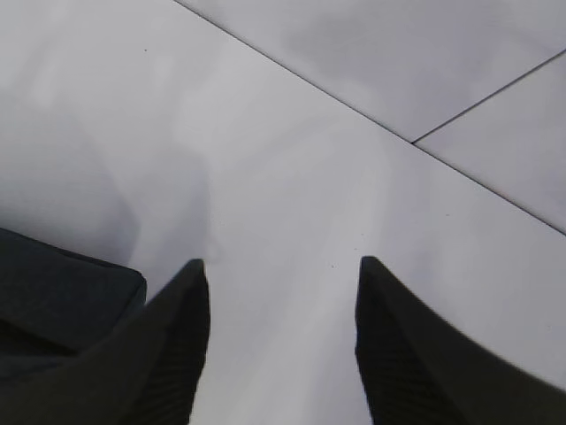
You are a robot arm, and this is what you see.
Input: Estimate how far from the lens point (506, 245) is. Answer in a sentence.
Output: Along the camera's viewing axis, point (506, 245) is 472 millimetres out.
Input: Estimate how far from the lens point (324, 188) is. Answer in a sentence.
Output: Along the camera's viewing axis, point (324, 188) is 442 millimetres out.
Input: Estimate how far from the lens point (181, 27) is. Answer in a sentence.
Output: Along the camera's viewing axis, point (181, 27) is 445 millimetres out.
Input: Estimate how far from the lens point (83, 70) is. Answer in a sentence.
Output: Along the camera's viewing axis, point (83, 70) is 415 millimetres out.
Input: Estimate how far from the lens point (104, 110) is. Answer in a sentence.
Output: Along the camera's viewing axis, point (104, 110) is 412 millimetres out.
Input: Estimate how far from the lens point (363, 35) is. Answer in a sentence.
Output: Along the camera's viewing axis, point (363, 35) is 371 millimetres out.
